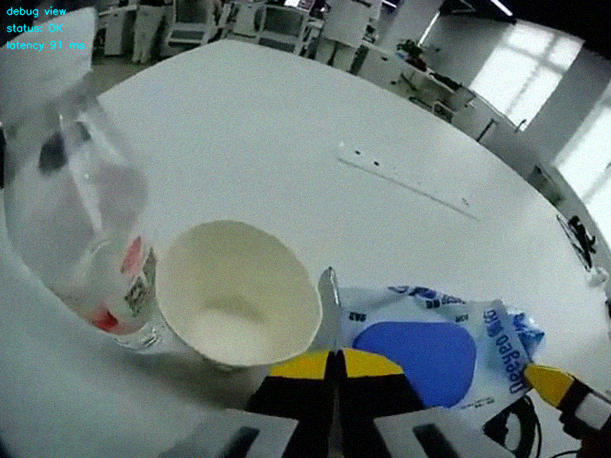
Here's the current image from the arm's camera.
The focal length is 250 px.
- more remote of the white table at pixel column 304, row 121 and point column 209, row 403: the white table at pixel column 304, row 121
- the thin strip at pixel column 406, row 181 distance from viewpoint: 371mm
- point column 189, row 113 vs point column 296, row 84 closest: point column 189, row 113
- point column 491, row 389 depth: 132mm
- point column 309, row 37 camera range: 2068mm
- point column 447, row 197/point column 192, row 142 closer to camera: point column 192, row 142
